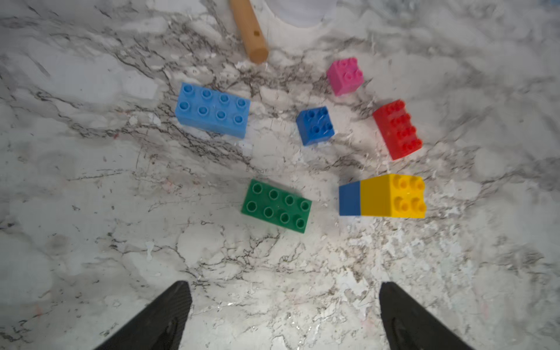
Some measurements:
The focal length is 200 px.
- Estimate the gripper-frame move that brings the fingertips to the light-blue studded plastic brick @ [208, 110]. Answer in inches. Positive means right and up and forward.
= [-2.7, 2.3, 5.2]
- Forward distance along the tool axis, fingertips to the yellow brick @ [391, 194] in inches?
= 2.7
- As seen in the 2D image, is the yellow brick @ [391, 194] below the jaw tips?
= no
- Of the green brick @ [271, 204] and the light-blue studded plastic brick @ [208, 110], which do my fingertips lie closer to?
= green brick
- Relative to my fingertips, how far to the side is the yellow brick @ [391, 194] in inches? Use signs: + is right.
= 3.4
